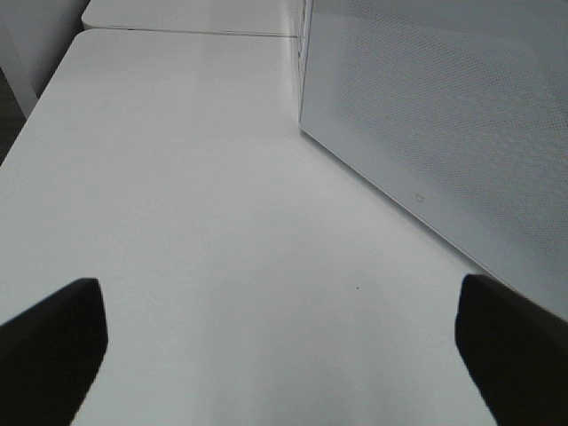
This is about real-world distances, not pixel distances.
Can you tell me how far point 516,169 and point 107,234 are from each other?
0.365m

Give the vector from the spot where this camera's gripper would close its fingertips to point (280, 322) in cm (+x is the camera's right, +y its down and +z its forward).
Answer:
(-0.2, 8.0, 26.0)

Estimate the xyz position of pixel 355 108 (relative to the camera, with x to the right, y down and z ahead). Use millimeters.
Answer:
(74, -87, 446)

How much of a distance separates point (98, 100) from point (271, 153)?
247 millimetres

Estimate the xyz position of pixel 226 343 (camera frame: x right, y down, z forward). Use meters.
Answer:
(-0.046, 0.125, 0.367)

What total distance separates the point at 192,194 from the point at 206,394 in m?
0.208

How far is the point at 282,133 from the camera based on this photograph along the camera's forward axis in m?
0.546

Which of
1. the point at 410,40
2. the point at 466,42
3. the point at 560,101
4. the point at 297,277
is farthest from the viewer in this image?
the point at 297,277

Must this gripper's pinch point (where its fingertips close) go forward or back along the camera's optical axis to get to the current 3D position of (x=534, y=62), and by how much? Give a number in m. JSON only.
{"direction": "forward", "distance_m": 0.154}

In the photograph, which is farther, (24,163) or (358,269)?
(24,163)

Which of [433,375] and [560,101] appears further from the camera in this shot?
[433,375]

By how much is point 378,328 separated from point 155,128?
1.156 feet

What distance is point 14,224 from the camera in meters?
0.441

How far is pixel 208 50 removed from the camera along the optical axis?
0.667m

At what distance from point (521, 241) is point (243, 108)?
14.43 inches

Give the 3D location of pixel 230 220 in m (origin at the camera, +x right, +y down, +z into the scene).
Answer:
(-0.054, 0.028, 0.453)

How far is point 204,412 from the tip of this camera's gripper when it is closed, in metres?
0.255

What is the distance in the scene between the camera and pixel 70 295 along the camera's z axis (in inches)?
4.07

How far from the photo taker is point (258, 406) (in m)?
0.335

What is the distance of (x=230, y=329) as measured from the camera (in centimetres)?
37.5

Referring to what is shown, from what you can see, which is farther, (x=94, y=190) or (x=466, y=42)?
(x=94, y=190)

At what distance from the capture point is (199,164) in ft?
1.657

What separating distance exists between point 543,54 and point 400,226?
0.224 metres

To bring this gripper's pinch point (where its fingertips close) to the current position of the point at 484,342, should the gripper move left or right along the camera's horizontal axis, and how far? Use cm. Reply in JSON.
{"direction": "right", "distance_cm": 4.9}

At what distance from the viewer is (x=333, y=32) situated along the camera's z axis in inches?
16.72

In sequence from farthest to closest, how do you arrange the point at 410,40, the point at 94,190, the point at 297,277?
the point at 94,190 → the point at 297,277 → the point at 410,40

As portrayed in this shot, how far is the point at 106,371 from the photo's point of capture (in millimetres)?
349
